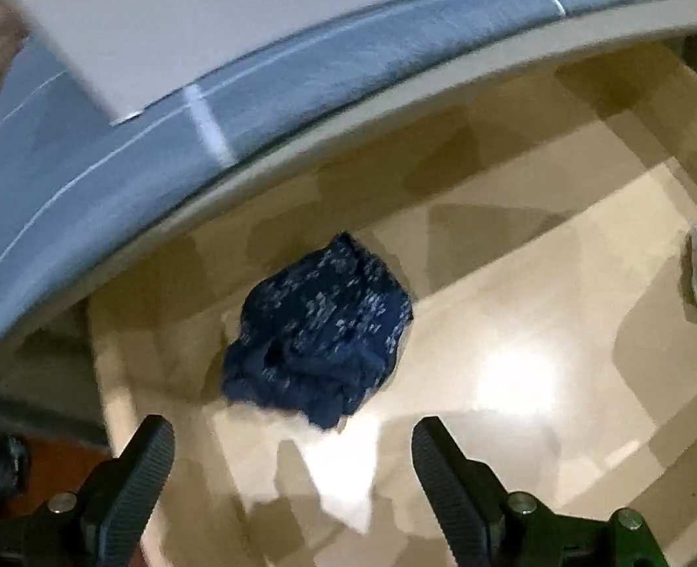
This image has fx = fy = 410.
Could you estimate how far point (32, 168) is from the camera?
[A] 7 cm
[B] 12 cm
B
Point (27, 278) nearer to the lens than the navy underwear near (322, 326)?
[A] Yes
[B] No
A
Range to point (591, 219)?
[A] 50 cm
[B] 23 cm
B
